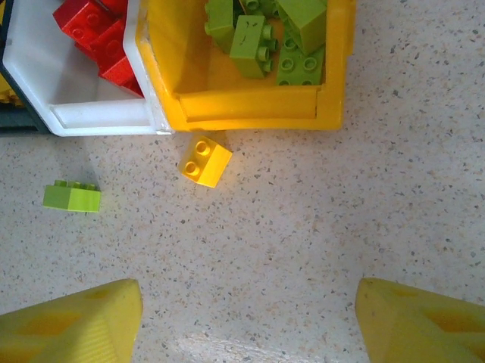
Operator: Which is farther from the spot the photo was taken from, the loose yellow brick at (204, 161) or the loose green brick at (71, 197)?
a) the loose yellow brick
b) the loose green brick
Robot: b
Operator: Could you tell me how far apart the loose yellow brick at (204, 161) and the loose green brick at (71, 197) really are?
a) 4.8 in
b) 8.1 in
Robot: a
Operator: Estimate the loose yellow brick at (204, 161)'s real width, not how big it looks in the image.
a) 1.2 in
b) 0.6 in
Robot: a
